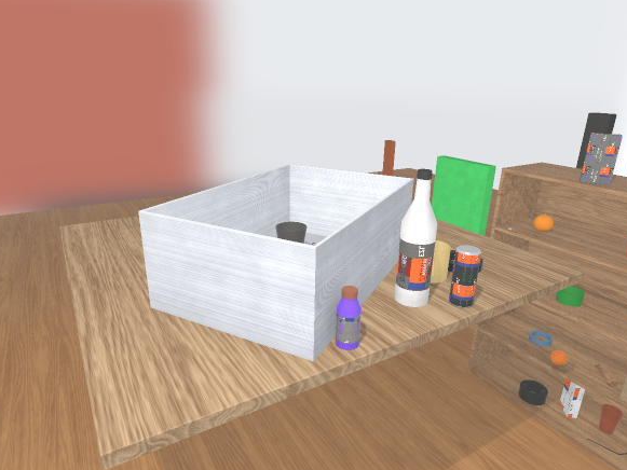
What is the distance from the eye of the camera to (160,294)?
0.91 meters

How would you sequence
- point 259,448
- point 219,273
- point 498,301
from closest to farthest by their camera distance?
point 219,273, point 498,301, point 259,448

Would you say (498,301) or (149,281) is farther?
(498,301)

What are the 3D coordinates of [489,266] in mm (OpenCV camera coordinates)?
(482, 87, 1183)

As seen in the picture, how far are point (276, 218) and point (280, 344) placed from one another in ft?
2.00

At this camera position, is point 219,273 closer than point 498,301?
Yes

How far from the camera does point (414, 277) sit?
0.94 m

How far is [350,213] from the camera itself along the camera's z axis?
1.32 meters

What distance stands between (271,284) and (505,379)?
1.75 metres

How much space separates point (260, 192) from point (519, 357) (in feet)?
5.65

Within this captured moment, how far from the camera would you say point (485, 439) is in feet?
5.69

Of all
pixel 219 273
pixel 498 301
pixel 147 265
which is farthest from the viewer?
pixel 498 301

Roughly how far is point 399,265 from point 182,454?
123.6 cm

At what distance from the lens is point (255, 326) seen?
0.81m

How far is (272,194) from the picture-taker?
130.1 cm

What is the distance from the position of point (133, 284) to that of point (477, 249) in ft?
2.64

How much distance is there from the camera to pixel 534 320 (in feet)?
6.89

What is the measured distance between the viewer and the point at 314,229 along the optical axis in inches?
54.80

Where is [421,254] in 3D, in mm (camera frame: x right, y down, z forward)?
(230, 43, 922)

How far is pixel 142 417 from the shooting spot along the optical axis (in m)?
0.64

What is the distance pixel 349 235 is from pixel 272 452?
120.1 centimetres

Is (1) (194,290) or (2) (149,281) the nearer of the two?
(1) (194,290)

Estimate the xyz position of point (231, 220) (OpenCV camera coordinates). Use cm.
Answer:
(-21.7, -3.8, 114.0)
